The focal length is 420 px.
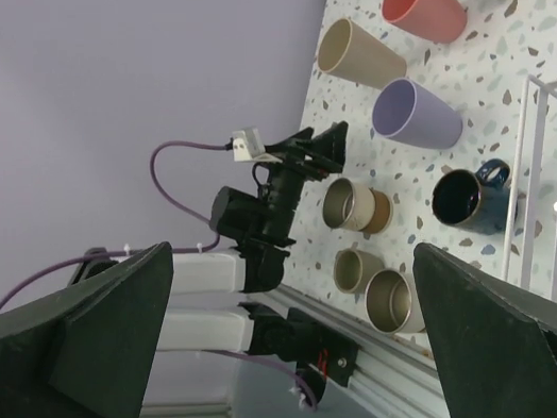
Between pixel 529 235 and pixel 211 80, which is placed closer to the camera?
pixel 529 235

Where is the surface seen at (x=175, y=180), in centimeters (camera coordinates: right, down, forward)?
(-20.9, -5.9, 86.5)

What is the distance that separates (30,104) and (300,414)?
2.339 feet

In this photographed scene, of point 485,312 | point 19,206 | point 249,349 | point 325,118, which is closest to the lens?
point 485,312

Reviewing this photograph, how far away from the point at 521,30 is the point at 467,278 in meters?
0.528

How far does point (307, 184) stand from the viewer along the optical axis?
860 mm

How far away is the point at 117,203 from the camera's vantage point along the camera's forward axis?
0.818m

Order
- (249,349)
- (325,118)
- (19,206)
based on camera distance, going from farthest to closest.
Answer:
(325,118) > (19,206) > (249,349)

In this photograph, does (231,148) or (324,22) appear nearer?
(231,148)

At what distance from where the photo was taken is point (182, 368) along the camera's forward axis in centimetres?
91.0

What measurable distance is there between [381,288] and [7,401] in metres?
0.502

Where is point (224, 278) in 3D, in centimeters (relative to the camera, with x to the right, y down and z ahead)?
(-7.5, 9.6, 59.2)

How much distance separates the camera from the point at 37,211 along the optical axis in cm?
75.6

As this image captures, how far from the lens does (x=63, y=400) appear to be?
8.5 cm

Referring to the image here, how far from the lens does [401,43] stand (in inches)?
27.13

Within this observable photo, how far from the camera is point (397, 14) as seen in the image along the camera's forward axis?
576mm

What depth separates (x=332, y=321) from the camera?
698 mm

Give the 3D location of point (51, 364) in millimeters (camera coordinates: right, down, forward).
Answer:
(-43, 29, 81)

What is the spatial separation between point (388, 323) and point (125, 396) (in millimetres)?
452

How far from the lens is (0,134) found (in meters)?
0.723

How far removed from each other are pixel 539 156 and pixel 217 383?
0.826 metres

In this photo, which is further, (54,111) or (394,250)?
(54,111)

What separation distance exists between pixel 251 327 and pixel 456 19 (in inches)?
20.72
